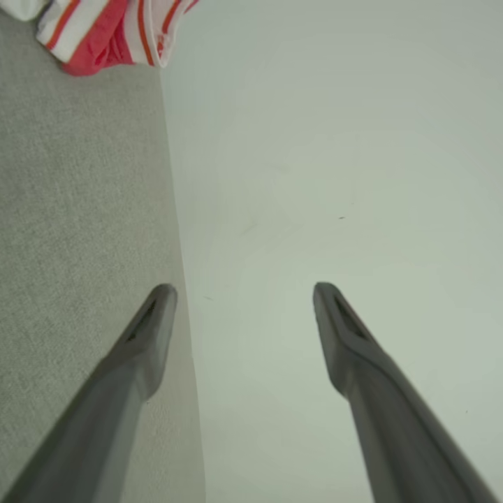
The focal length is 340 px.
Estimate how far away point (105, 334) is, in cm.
21.9
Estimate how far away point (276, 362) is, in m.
0.77
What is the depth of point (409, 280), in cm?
65.7
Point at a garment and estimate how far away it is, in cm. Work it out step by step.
Position in the image: (100, 33)
Edges: (37, 37), (174, 37)
Size in the image = 174 - 37 = 137 px
True size ≈ 6.7 cm
Depth = focal length · true size / size in the image = 340 · 6.7 / 137 = 16.6 cm
